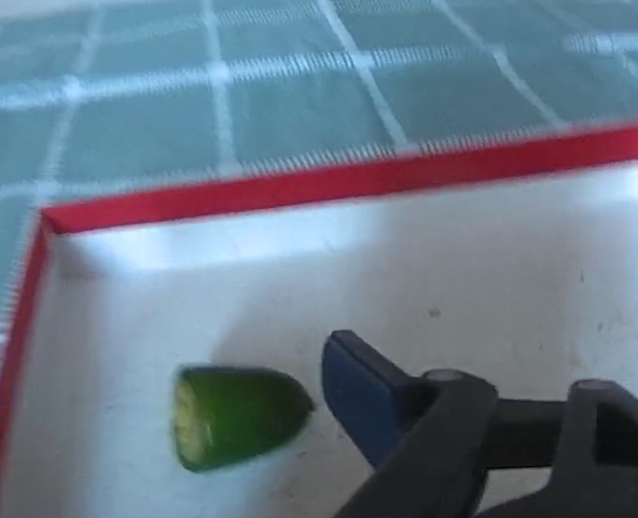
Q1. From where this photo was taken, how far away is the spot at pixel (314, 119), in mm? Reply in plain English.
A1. The spot at pixel (314, 119) is at a depth of 365 millimetres.

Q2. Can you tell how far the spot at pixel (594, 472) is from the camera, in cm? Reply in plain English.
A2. Looking through the camera, the spot at pixel (594, 472) is about 7.8 centimetres away.

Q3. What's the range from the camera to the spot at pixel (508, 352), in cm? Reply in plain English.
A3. Measured from the camera, the spot at pixel (508, 352) is 23.1 centimetres away.

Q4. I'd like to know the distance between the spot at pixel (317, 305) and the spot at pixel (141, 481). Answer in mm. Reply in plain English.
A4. The actual distance between the spot at pixel (317, 305) and the spot at pixel (141, 481) is close to 90 millimetres.

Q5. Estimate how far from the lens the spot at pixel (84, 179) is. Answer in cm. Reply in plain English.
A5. The camera is separated from the spot at pixel (84, 179) by 32.1 centimetres.

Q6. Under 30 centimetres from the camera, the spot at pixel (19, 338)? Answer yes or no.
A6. yes

